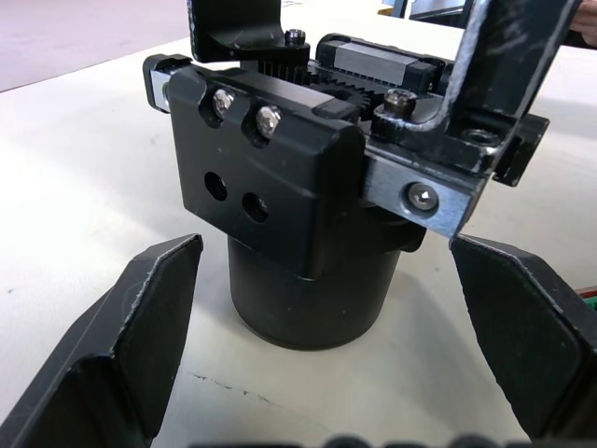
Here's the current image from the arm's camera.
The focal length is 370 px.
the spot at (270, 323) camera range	9.5 cm
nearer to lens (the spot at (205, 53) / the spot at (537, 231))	the spot at (205, 53)
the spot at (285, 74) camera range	8.5 cm
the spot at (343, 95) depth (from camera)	7.8 cm
